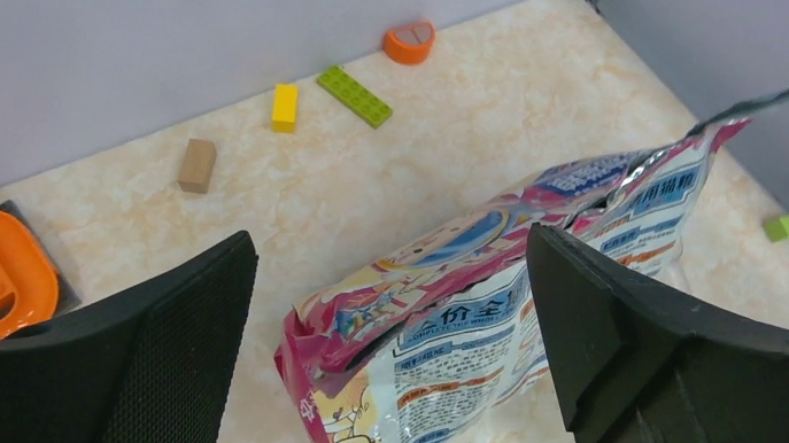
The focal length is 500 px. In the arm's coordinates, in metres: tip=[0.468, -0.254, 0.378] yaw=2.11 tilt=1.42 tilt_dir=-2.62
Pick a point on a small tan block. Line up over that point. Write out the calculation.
Small tan block: pixel (201, 150)
Spot straight below the gripper: (334, 395)
Gap right in the image ≈ -0.155 m
Gap up in the image ≈ 0.224 m
Image right, in the arm's axes = (cos(yaw), sin(yaw)) = (cos(2.11), sin(2.11)) = (-0.513, 0.858)
Image up, in the arm's axes = (-sin(yaw), cos(yaw)) = (-0.858, -0.513)
Move = gap right · image right + gap up · image up = -0.155 · (-0.513, 0.858) + 0.224 · (-0.858, -0.513) = (-0.113, -0.248) m
Goal = tip + move = (0.468, -0.254) + (-0.113, -0.248) = (0.355, -0.502) m
Length of the move = √((-0.113)² + (-0.248)²) = 0.273 m
Lined up already (within 0.02 m)? 0.273 ≥ 0.02, so no
